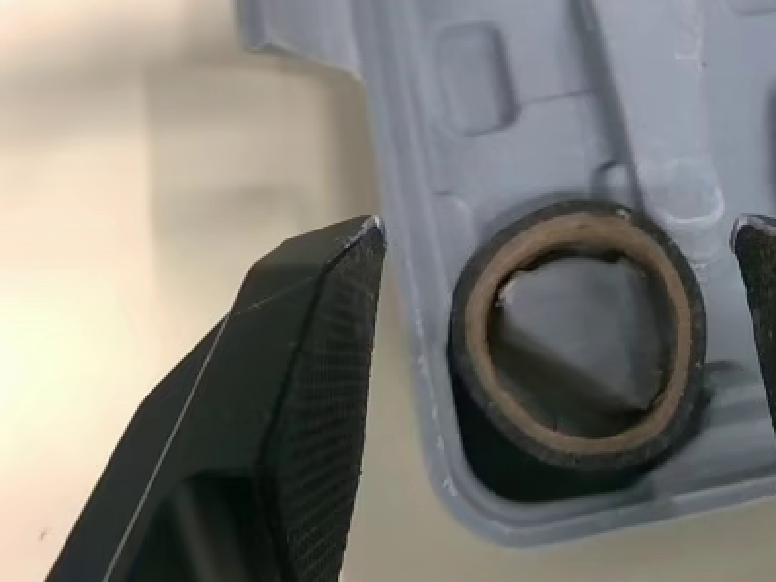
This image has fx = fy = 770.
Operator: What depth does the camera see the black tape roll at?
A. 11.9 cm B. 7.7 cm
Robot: A
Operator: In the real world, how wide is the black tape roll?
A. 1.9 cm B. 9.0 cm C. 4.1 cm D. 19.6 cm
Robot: C
